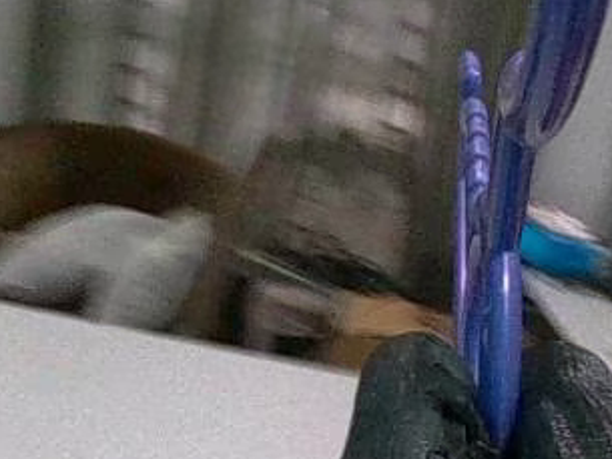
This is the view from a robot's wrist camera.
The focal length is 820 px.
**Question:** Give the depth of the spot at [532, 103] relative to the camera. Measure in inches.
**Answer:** That's 2.9 inches.

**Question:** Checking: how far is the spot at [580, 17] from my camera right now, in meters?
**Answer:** About 0.068 meters from the camera.

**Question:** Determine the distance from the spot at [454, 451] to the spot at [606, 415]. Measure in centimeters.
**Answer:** That's roughly 1.6 centimeters.

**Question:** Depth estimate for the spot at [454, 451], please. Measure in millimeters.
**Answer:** The depth is 68 millimeters.

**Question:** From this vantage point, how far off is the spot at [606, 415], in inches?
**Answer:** Somewhere near 2.8 inches.

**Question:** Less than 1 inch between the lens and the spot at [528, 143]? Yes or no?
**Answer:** no

